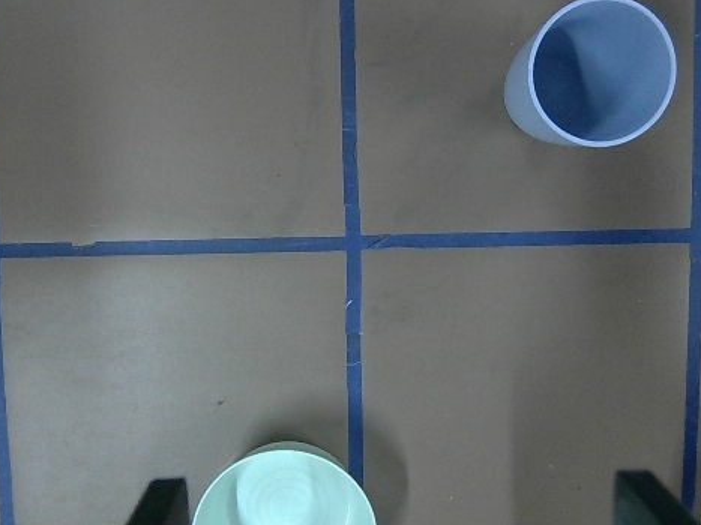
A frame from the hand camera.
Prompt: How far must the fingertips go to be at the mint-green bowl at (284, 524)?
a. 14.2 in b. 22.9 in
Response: a. 14.2 in

